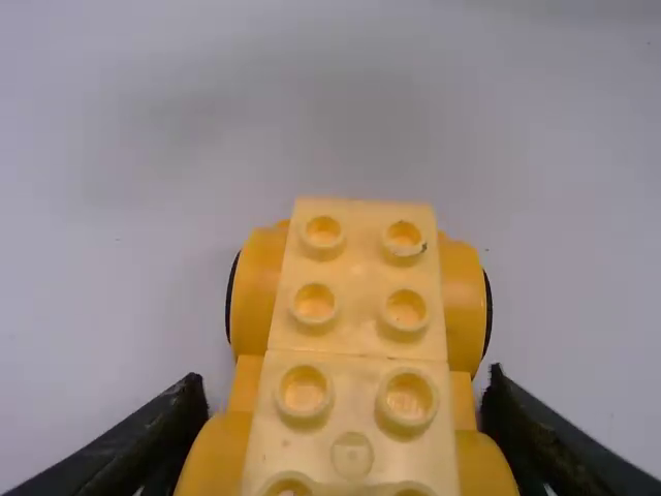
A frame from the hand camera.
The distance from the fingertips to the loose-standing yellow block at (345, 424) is 4 centimeters.
